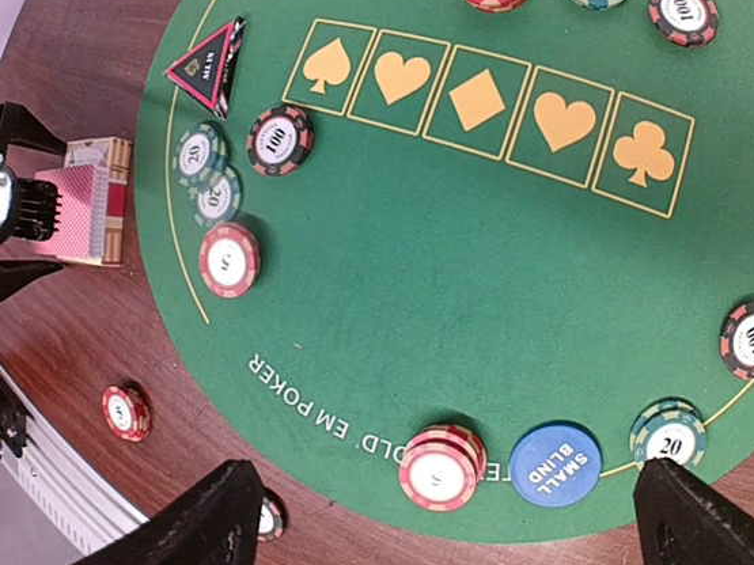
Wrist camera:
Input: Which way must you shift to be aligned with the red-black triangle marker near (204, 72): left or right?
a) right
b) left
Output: b) left
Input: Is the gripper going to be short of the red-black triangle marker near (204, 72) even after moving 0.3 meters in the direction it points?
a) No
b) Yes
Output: a) No
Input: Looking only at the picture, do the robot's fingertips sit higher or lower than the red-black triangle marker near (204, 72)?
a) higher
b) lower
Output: b) lower
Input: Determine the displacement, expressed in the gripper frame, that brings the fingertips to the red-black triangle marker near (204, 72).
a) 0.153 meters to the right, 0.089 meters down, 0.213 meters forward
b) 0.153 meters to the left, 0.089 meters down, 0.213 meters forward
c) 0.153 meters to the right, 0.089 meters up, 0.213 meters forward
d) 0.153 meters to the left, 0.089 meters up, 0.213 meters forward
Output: d) 0.153 meters to the left, 0.089 meters up, 0.213 meters forward
